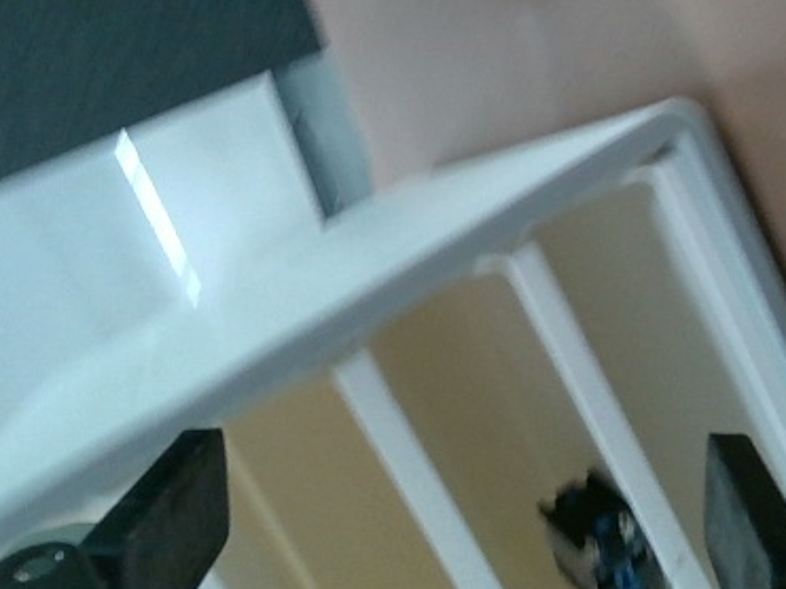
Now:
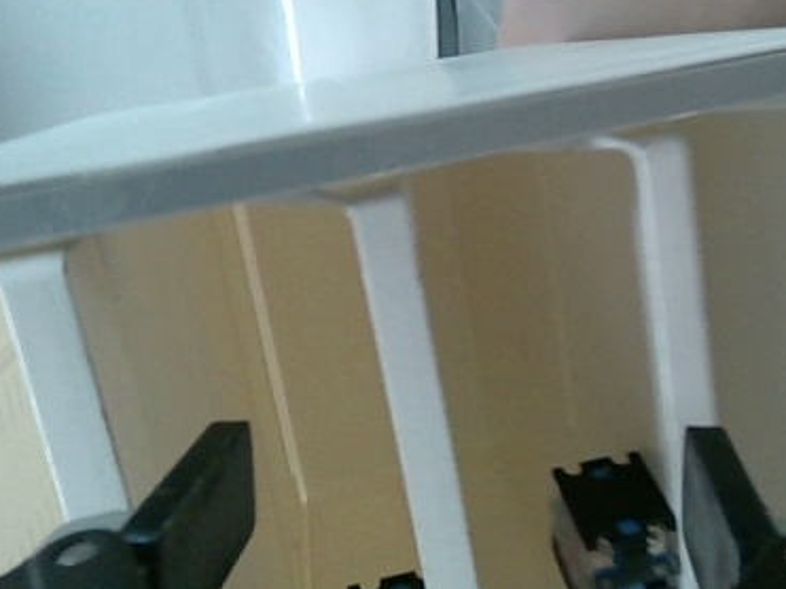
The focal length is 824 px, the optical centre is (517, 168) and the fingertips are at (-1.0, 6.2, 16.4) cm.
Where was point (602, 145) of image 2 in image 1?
[484, 264]
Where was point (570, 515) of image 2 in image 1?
[560, 532]
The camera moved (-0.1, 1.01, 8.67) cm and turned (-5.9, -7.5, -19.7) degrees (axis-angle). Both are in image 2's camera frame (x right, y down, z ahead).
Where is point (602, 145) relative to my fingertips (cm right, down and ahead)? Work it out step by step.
Same point in image 1: (484, 264)
Lens distortion: small
Corrected for the turn = (484, 264) rotated by (5.9, 7.5, 19.7) degrees = (574, 182)
Disparity in y = 182 - 145 = 37 px
Pixels from centre = 182 - 168 = 14 px
Depth = (focal length * move down - pixels from centre * move ahead) / disparity = (824 * 1.01 - 14 * 8.67) / 37 = (832.24 - 121.38) / 37 = 710.86 / 37 = 19.2 cm
Right of the camera = (x - centre x) * depth / focal length = (602 - 517) * 19.2 / 824 = 2.0 cm
Down from the camera = (y - centre y) * depth / focal length = (145 - 168) * 19.2 / 824 = -0.5 cm
From the fingertips = (right, down, depth) - fingertips = (2.0, -0.5, 19.2) - (-1.0, 6.2, 16.4) = (3.0, -6.7, 2.8) cm
Between the fingers? no
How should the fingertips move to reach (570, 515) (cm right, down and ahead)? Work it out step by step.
Same point in image 1: (560, 532)
Lens distortion: small
Corrected for the turn = (560, 532) rotated by (5.9, 7.5, 19.7) degrees = (556, 449)
Disparity in y = 449 - 515 = -66 px
Pixels from centre = 449 - 168 = 281 px
Depth = (focal length * move down - pixels from centre * move ahead) / disparity = (824 * 1.01 - 281 * 8.67) / (-66) = (832.24 - 2436.27) / (-66) = -1604.03 / (-66) = 24.3 cm
Right of the camera = (x - centre x) * depth / focal length = (570 - 517) * 24.3 / 824 = 1.6 cm
Down from the camera = (y - centre y) * depth / focal length = (515 - 168) * 24.3 / 824 = 10.2 cm
From the fingertips = (right, down, depth) - fingertips = (1.6, 10.2, 24.3) - (-1.0, 6.2, 16.4) = (2.6, 4.0, 7.9) cm
Between the fingers? no
